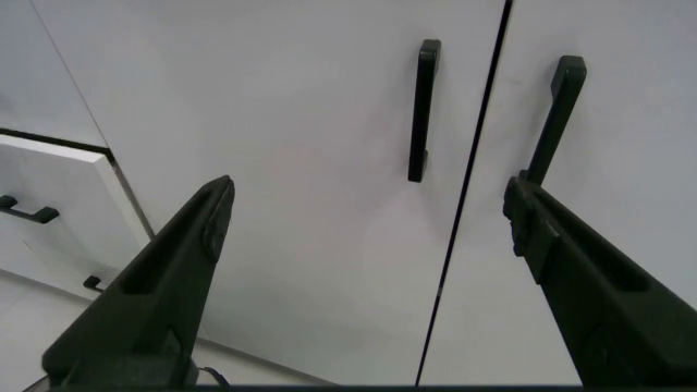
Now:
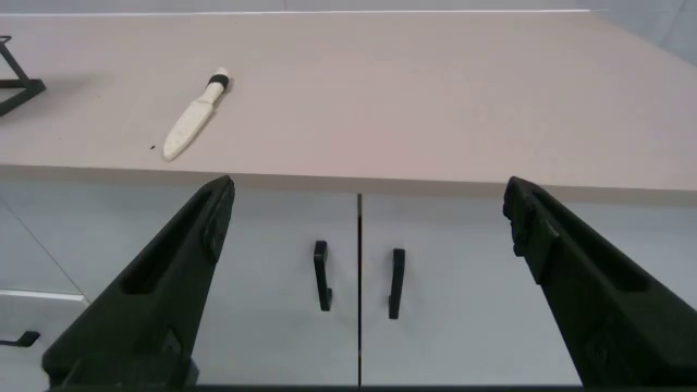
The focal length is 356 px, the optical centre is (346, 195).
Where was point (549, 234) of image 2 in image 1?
on the gripper
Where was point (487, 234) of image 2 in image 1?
out of view
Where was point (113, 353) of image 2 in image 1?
on the gripper
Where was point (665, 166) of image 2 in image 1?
out of view
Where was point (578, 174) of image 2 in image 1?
out of view
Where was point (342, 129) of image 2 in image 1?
out of view
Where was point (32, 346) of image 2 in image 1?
[48, 223]
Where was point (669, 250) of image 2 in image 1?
out of view
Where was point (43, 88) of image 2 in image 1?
out of view
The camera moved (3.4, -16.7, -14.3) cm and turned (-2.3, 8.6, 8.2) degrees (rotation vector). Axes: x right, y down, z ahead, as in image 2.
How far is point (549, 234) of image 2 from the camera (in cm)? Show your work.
Match in image 1: it moves with the camera, so can't triangulate
Depth by eye ≈ 9.3 cm
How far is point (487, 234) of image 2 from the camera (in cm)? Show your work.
Match in image 1: out of view, so can't triangulate
Depth by eye ≈ 32.2 cm
